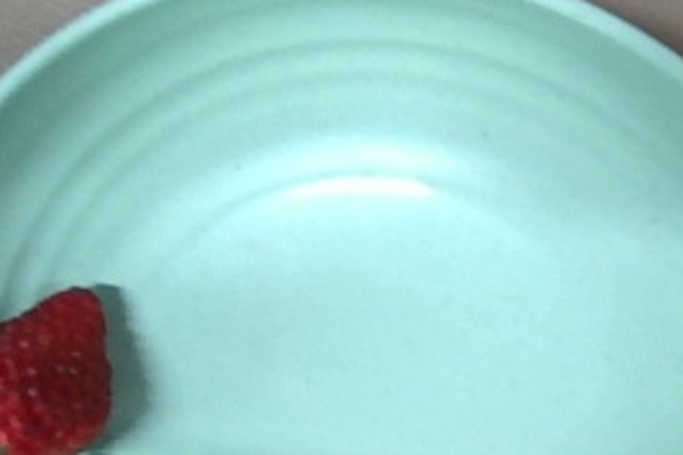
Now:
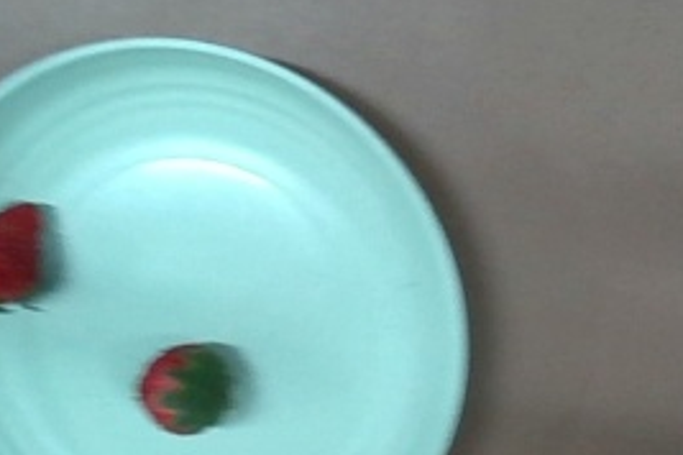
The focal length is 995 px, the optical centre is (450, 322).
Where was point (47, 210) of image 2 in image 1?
[108, 296]
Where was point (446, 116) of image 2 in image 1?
out of view
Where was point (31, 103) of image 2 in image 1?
[56, 114]
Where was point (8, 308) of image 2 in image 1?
out of view
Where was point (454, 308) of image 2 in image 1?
out of view
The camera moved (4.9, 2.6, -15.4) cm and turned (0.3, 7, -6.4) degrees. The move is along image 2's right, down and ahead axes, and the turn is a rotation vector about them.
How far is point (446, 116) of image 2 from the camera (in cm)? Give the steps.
In image 1: out of view, so can't triangulate
Depth by eye ≈ 33.4 cm
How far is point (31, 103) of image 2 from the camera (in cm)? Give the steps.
In image 1: (56, 114)
Lens distortion: small
Corrected for the turn = (56, 114) rotated by (-0.3, -7, 6.4) degrees = (-64, 56)
Shift in x = -64 - 31 = -95 px
Pixels from centre = -64 - 450 = -514 px
Depth = (focal length × move right - pixels from centre × move ahead) / shift = (995 × 4.9 - (-514) × (-15.4)) / (-95) = (4875.5 - 7915.6) / (-95) = -3040.1 / (-95) = 32.0 cm
